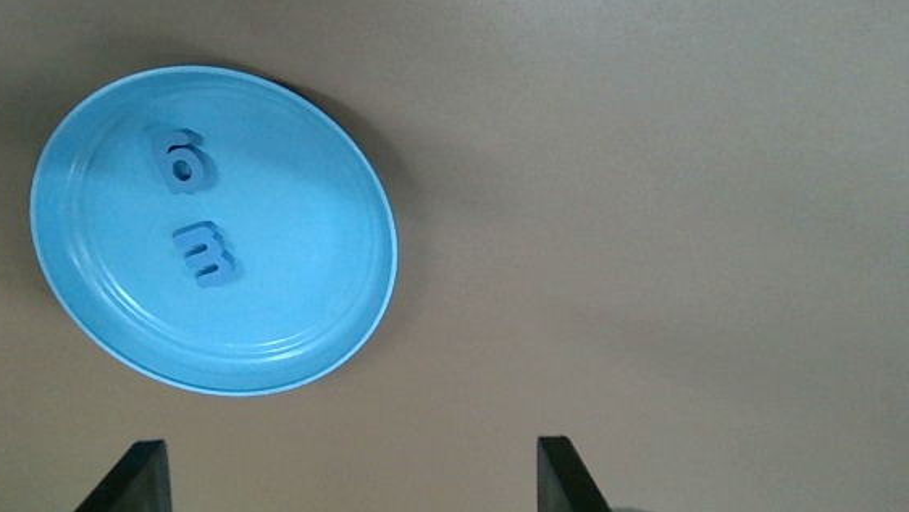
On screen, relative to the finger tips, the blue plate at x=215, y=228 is higher.
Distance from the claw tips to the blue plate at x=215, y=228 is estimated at 0.212 m.
